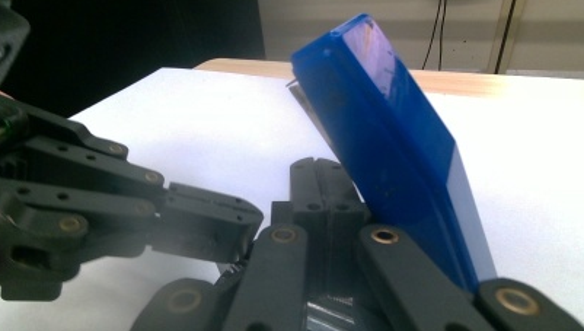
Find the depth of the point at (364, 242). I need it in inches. 2.7in
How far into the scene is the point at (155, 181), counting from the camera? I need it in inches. 5.2in
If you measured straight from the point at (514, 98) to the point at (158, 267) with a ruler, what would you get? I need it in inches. 13.3in
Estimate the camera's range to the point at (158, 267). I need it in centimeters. 18.0cm
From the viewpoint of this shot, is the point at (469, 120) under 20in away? Yes
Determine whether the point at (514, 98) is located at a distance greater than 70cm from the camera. No
